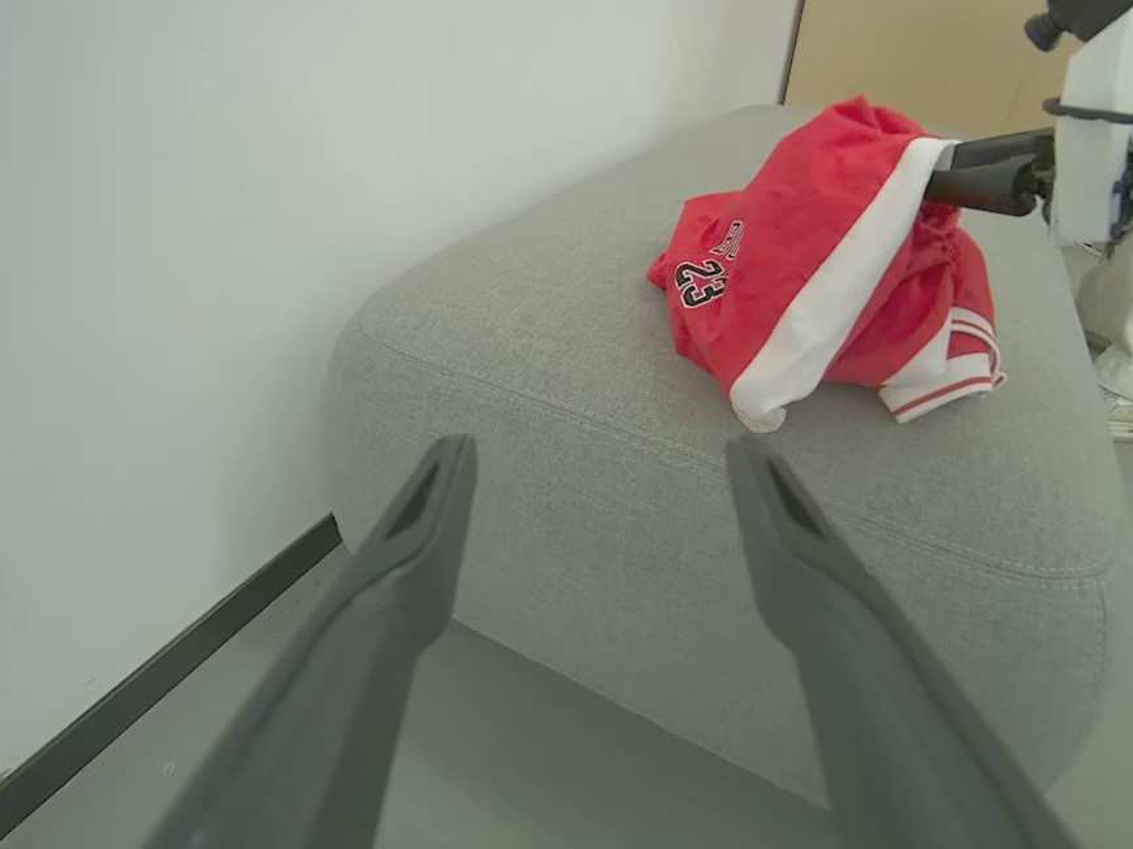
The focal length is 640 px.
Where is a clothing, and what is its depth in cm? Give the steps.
Location: (820, 272)
Endpoints: (670, 314), (968, 237)
Size in the image = √((968 − 670)² + (314 − 237)²) = 308 px
Physical size ≈ 16.5 cm
Depth = focal length × physical size / size in the image = 640 × 16.5 / 308 = 34.3 cm
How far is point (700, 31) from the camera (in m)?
1.063
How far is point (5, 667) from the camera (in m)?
0.408
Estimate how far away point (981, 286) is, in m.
0.342
